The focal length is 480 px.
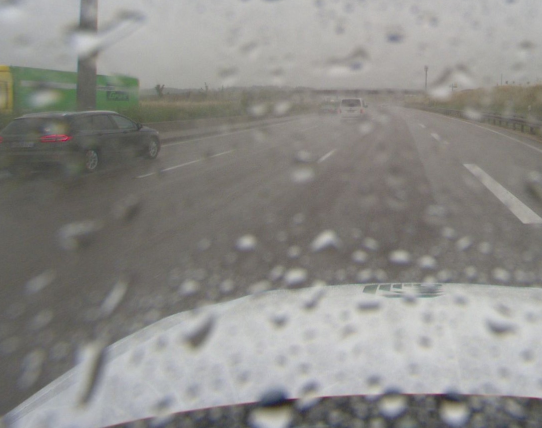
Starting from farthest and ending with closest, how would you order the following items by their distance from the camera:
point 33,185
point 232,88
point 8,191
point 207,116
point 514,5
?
point 207,116, point 232,88, point 514,5, point 33,185, point 8,191

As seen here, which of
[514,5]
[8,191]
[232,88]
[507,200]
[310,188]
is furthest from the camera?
[232,88]

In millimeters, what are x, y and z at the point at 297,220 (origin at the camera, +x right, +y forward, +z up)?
(367, 6458, -93)

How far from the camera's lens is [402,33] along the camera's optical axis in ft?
53.3

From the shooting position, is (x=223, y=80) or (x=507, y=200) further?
(x=223, y=80)

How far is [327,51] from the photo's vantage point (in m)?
17.2

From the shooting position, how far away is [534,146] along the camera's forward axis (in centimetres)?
1430

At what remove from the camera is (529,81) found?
1533 cm

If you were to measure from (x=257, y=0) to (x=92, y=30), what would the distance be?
621cm

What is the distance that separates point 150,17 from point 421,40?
9.80 meters

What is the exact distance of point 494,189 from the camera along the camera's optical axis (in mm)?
7743

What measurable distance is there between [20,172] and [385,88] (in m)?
11.2

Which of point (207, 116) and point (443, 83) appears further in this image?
point (207, 116)

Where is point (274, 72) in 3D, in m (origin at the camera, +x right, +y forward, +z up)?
(0.11, 18.06, 5.11)

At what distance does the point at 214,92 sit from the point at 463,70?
9265mm

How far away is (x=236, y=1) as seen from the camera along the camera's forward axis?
1739 cm

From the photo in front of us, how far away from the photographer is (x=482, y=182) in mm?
8579

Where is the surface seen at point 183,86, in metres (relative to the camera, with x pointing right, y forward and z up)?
(-3.11, 18.53, 4.59)

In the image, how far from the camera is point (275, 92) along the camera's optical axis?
17846 mm

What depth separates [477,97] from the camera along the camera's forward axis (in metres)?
16.1

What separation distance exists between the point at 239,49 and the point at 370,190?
11384mm

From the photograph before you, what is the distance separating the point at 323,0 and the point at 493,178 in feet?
35.4

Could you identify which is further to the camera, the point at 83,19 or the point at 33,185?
the point at 83,19
